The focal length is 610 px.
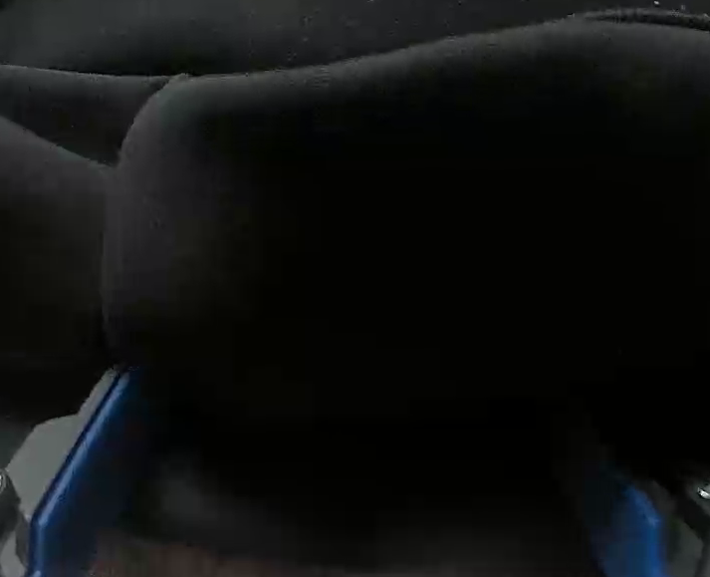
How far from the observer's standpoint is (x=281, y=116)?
0.248 feet

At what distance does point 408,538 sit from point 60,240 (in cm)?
8.8

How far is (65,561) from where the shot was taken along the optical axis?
7.5 cm

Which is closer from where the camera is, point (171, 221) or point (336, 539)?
point (171, 221)

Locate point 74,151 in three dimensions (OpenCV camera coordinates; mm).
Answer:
(-63, -29, 124)

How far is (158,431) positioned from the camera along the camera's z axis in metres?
0.110

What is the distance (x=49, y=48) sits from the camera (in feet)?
0.432

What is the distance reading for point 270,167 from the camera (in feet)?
0.256

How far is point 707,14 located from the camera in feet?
0.332

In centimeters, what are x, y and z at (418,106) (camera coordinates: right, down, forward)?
(0.8, -2.2, 7.1)

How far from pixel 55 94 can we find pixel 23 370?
63mm

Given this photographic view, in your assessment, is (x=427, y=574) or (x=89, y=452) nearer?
(x=89, y=452)

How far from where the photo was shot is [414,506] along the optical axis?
10.9 cm

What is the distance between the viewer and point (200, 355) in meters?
0.094

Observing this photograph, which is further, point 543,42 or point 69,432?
point 69,432

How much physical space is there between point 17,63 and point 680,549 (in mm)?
174

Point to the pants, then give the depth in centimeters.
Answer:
(444, 233), 7.8 centimeters

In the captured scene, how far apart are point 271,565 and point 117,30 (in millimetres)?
123
